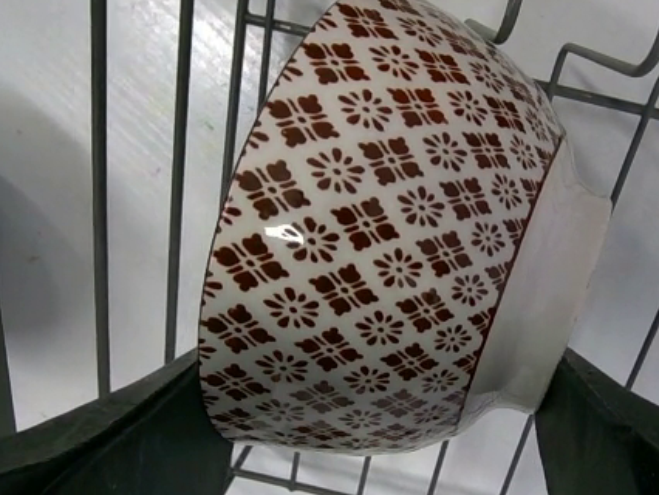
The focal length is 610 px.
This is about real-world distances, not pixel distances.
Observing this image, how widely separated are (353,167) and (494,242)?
0.091ft

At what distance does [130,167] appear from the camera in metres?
0.255

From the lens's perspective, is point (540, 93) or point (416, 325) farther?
point (540, 93)

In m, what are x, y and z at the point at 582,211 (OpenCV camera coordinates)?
(0.050, -0.007, 0.117)

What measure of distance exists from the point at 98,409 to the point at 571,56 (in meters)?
0.176

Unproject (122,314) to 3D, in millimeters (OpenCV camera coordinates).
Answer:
(-92, 30, 285)

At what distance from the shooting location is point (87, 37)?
23.9 cm

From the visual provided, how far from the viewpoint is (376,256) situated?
0.328 ft

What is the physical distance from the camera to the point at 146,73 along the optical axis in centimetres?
23.8

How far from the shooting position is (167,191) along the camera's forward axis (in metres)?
0.255

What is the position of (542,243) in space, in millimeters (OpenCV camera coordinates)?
(39, -1, 109)

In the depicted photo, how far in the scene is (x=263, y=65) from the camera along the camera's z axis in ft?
0.738

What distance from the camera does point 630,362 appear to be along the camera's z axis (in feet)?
0.764

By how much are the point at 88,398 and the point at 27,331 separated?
0.139ft

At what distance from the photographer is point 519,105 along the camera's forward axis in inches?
4.55

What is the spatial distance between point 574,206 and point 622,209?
0.112m

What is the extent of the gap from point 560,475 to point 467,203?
0.056 metres

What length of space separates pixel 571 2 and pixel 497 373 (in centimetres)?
13.8

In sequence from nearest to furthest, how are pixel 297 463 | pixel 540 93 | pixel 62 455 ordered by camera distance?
pixel 62 455 < pixel 540 93 < pixel 297 463

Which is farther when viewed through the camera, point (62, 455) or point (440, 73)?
point (440, 73)

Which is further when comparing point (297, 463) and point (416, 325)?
point (297, 463)

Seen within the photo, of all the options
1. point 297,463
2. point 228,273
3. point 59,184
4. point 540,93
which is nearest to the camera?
point 228,273

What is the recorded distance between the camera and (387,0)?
0.118 m
